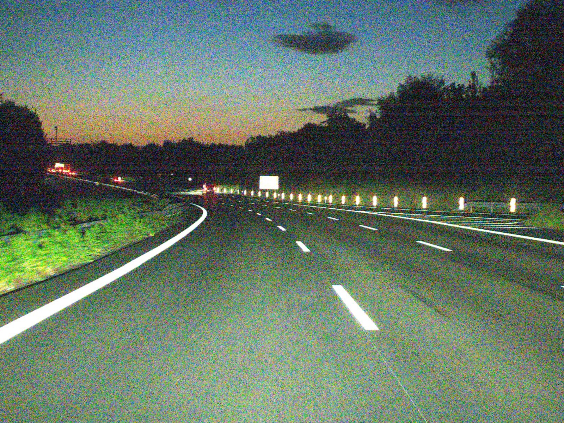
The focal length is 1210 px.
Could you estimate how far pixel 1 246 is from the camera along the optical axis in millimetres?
19049

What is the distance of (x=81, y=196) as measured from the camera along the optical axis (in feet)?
143

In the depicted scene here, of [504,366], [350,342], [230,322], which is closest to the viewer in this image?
[504,366]

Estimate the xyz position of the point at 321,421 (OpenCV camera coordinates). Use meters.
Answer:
(0.26, 1.39, 8.05)

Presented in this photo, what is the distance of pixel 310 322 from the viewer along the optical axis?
46.2 ft

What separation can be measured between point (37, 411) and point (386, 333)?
5.30 metres

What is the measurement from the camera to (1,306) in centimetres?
1585

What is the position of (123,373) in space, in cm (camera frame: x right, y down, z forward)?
(-132, 134, 1007)

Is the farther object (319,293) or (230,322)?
(319,293)

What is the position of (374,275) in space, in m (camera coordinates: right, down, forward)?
(1.68, 1.15, 21.85)

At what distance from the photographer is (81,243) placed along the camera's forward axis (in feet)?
89.7

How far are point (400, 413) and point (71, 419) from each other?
225 centimetres

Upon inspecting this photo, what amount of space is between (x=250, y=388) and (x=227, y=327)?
4.41m

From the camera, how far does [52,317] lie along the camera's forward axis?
47.5ft

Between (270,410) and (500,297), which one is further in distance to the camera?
(500,297)

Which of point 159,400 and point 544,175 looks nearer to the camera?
point 159,400

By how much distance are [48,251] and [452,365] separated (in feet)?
45.4

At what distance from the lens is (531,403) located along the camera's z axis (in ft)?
29.0

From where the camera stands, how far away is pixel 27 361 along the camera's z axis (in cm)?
1066

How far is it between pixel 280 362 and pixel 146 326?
10.7 ft

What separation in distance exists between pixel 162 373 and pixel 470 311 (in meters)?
6.50

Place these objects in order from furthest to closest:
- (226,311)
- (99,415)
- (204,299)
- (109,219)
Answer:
(109,219) > (204,299) > (226,311) > (99,415)

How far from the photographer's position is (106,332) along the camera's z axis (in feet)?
42.6
